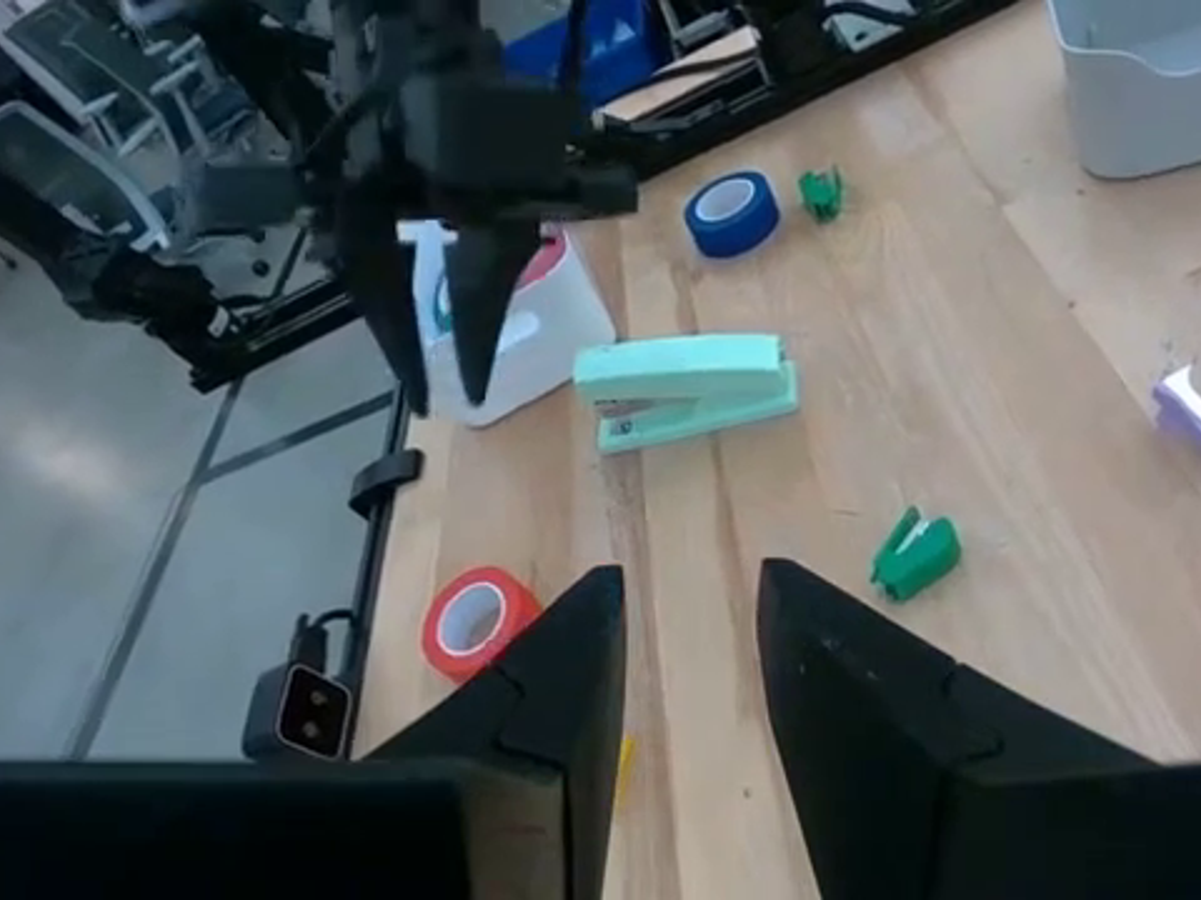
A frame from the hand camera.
Estimate the camera's range to the mint-green stapler. In centimeters, please.
about 43.4 centimeters
Depth of the red tape roll located at (486, 608) from the viewer in centimeters?
about 43.9 centimeters
Is the width of the dark blue roll located at (731, 213) above 9.1 centimeters?
no
How far apart, point to point, are the red tape roll located at (486, 608) and the dark blue roll located at (731, 213) in centimeters?
about 29.8 centimeters
What's the depth to the dark blue roll located at (731, 213) in centimeters?
about 53.3 centimeters
